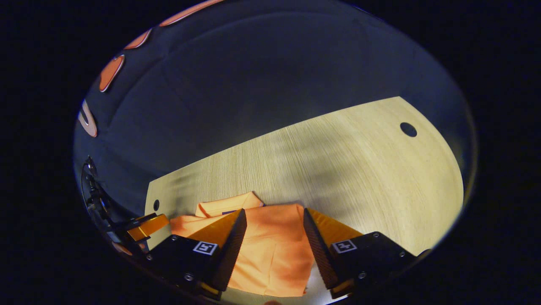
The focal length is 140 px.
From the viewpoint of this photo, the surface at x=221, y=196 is 11 inches away.
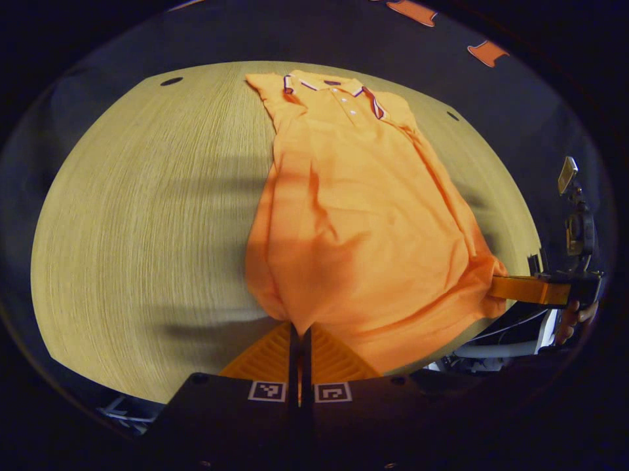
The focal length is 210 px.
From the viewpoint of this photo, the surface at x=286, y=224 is 7 inches away.
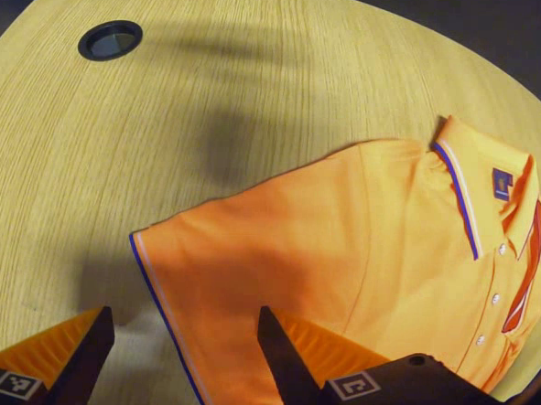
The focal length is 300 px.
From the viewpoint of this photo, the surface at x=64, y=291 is 5 inches away.
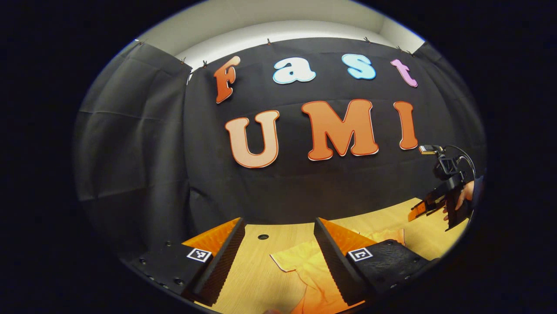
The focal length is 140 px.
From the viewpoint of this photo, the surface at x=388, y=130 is 22 inches away.
